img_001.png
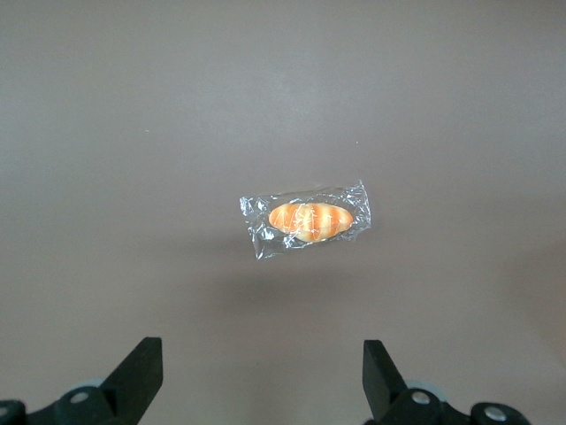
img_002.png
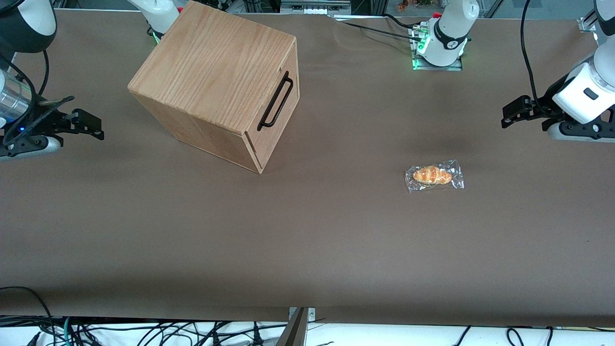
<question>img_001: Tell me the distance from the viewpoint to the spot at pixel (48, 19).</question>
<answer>0.517 meters.</answer>
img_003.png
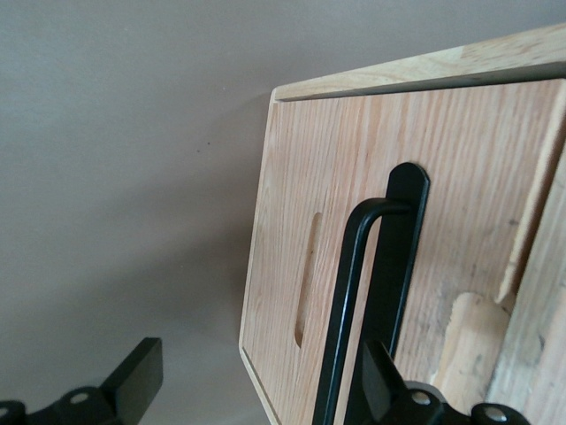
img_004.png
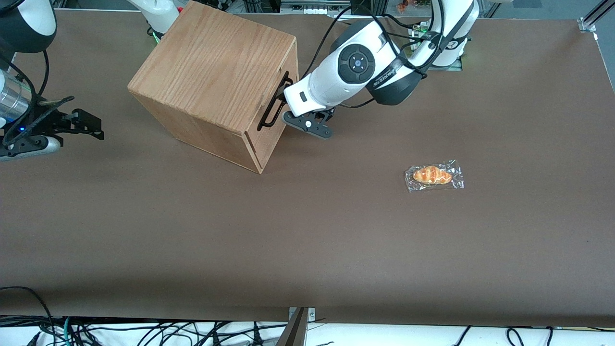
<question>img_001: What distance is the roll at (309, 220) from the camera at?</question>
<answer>0.553 meters.</answer>
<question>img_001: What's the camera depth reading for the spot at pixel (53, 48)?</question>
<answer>0.523 meters.</answer>
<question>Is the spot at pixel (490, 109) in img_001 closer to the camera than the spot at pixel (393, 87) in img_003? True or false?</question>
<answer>False.</answer>
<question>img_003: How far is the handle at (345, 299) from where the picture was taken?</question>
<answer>0.191 meters.</answer>
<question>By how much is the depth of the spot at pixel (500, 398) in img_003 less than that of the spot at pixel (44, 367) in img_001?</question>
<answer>0.470 meters.</answer>
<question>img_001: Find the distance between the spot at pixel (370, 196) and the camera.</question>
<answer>0.569 meters.</answer>
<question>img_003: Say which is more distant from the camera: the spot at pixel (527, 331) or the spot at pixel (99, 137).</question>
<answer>The spot at pixel (99, 137).</answer>
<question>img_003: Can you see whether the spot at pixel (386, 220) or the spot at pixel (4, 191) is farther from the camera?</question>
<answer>The spot at pixel (4, 191).</answer>
